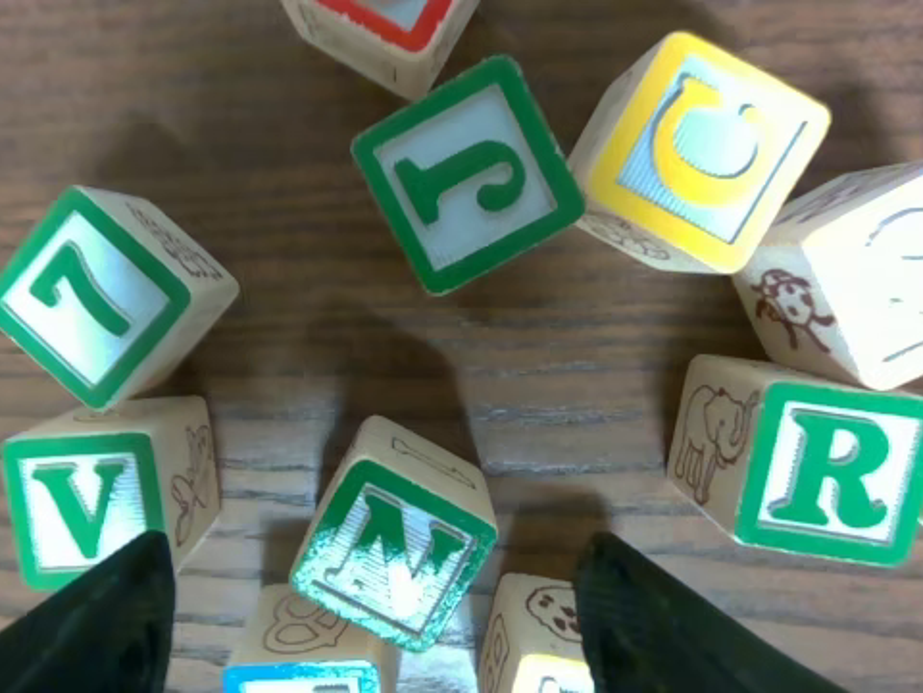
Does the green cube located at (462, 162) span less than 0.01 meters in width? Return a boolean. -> false
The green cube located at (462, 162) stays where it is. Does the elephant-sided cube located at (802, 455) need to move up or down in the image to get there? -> up
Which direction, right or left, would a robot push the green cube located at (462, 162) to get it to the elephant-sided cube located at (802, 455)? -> right
